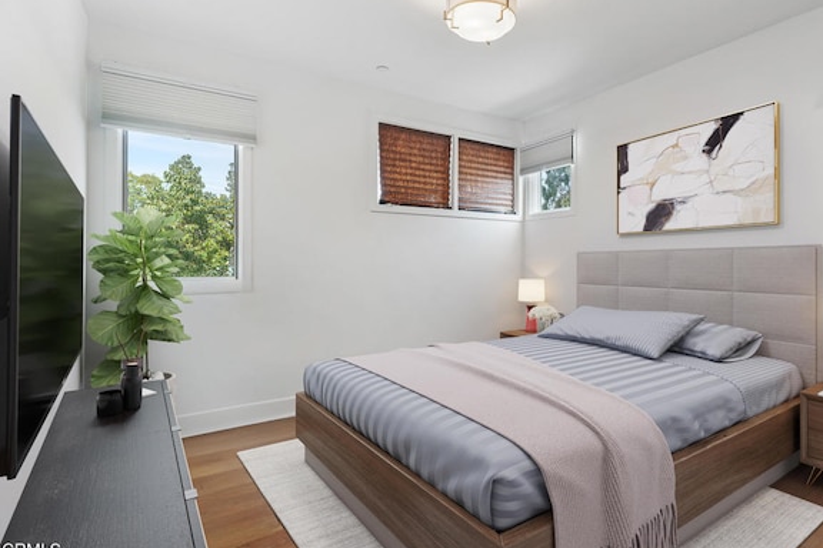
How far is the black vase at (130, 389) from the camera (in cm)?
197.3
